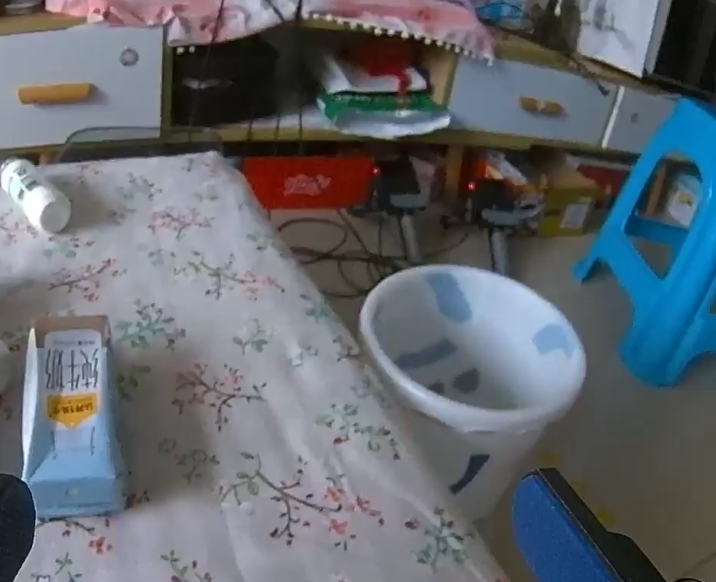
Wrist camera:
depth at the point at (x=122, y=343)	33 centimetres.
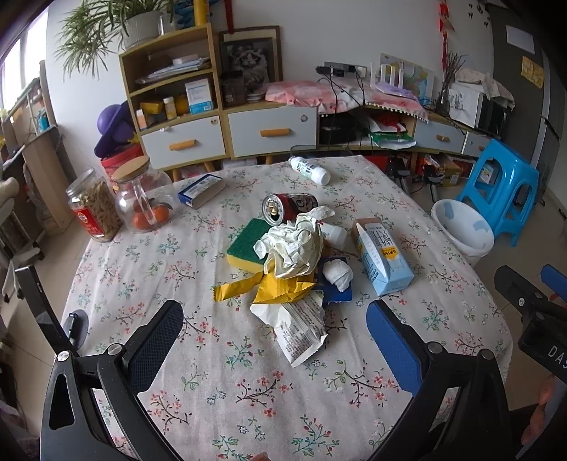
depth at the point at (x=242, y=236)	31 centimetres.
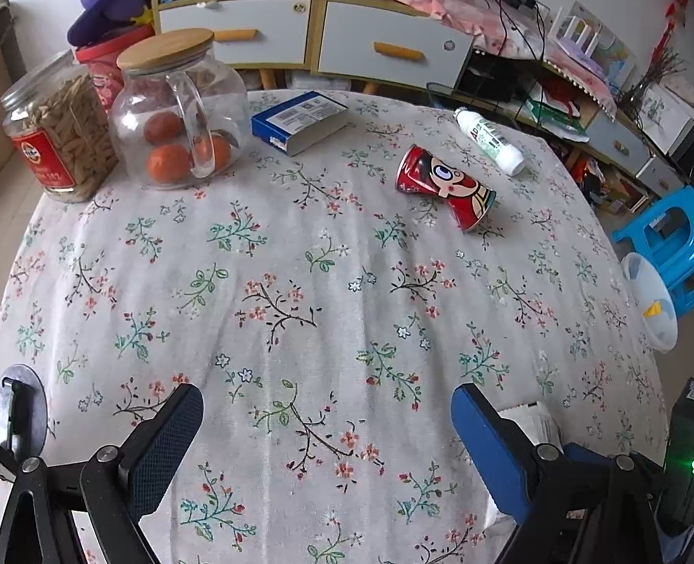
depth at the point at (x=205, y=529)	13 centimetres.
